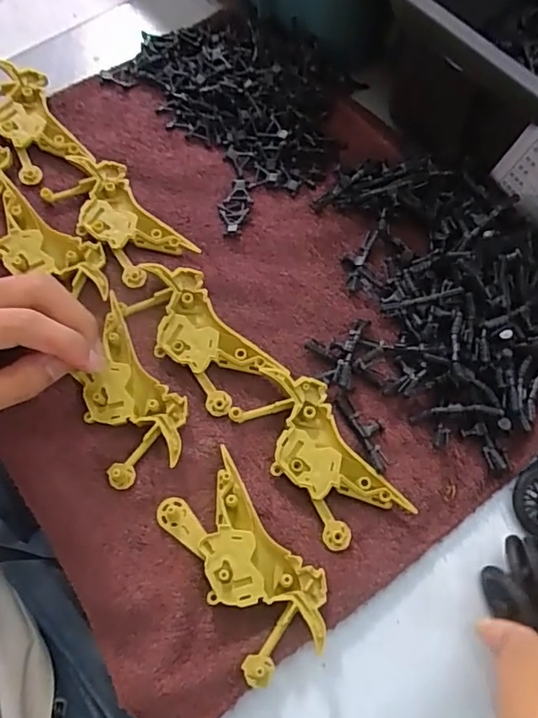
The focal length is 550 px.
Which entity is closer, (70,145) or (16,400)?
(16,400)

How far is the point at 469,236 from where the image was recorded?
0.33 meters

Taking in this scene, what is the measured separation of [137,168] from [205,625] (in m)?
0.29

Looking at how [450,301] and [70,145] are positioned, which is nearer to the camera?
[450,301]

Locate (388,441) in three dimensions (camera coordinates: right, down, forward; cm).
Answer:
(6.7, 4.6, 30.6)

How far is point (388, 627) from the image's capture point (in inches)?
10.89

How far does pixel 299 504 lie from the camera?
292mm

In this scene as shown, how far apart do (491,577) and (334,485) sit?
87 mm

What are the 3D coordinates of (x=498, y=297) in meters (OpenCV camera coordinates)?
(0.133, -0.035, 0.316)

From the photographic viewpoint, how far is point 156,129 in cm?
39.3

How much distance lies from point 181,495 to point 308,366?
0.10m

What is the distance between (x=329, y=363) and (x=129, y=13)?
0.34 m

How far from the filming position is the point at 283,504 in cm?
29.2

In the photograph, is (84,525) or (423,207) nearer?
(84,525)

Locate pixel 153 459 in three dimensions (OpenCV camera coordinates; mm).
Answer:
(-63, 55, 298)

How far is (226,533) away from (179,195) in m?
0.22

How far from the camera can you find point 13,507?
476 millimetres

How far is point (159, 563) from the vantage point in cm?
27.8

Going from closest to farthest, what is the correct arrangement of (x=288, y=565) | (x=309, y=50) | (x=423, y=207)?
(x=288, y=565), (x=423, y=207), (x=309, y=50)

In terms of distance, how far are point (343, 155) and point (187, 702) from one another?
344 mm

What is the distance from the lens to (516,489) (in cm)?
29.8

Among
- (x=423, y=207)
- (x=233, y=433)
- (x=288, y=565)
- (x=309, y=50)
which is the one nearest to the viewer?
(x=288, y=565)

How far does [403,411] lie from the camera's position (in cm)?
31.5
